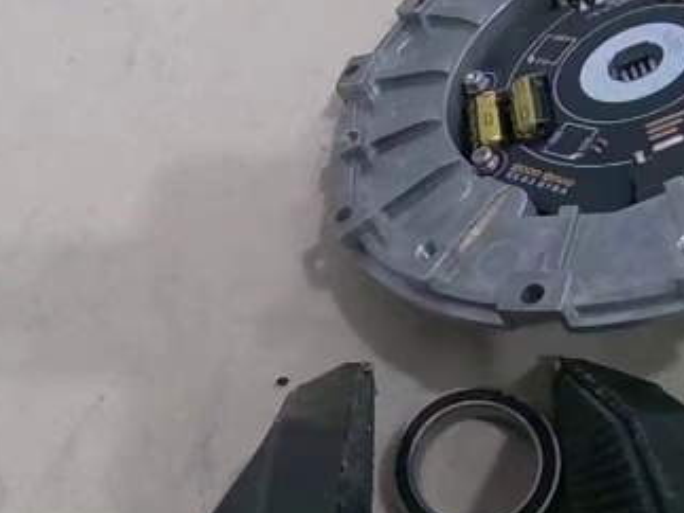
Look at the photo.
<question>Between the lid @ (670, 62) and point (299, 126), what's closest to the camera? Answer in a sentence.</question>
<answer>The lid @ (670, 62) is in front.</answer>
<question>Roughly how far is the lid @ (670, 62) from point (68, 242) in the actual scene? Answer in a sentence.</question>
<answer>I get 9.9 cm.</answer>
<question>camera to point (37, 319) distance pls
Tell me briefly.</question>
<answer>Close to 13.7 cm.</answer>
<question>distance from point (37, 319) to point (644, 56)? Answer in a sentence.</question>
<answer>My estimate is 10.0 cm.</answer>
